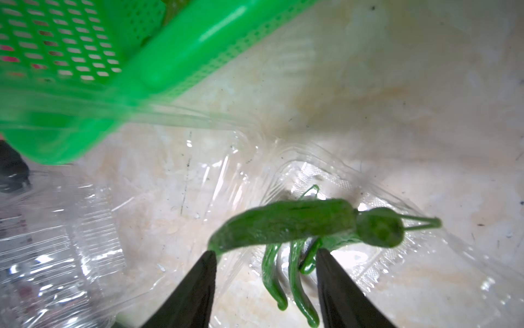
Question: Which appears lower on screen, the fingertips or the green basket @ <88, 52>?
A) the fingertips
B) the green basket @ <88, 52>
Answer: A

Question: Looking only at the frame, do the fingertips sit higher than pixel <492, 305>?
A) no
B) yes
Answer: B

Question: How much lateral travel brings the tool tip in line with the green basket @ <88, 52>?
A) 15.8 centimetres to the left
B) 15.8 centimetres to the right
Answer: A

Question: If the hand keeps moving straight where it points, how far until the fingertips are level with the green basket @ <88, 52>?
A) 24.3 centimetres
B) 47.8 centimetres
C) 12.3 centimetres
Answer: C

